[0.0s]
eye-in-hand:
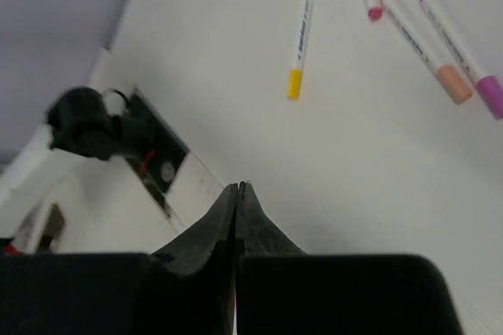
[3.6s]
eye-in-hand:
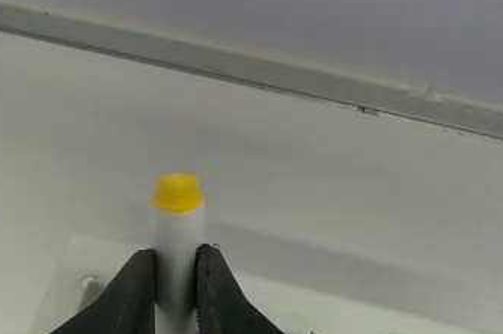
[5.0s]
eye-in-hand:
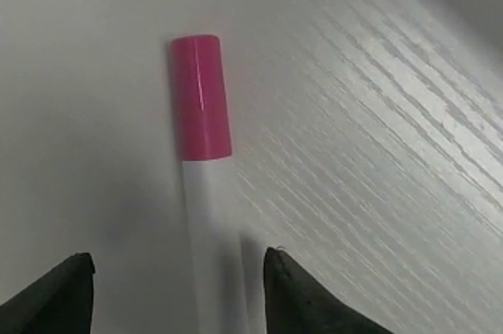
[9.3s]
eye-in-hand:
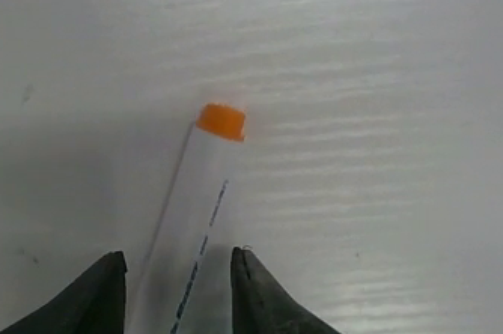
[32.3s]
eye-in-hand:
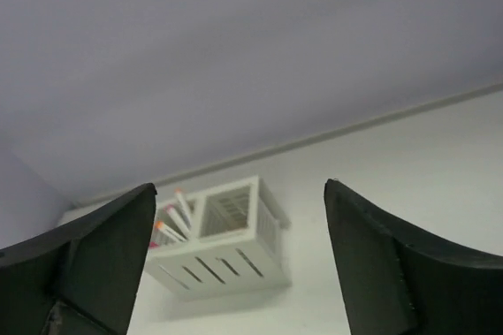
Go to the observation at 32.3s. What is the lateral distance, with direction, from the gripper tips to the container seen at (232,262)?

Just about 2.0 centimeters to the left.

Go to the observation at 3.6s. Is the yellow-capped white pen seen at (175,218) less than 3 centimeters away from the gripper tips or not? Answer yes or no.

yes

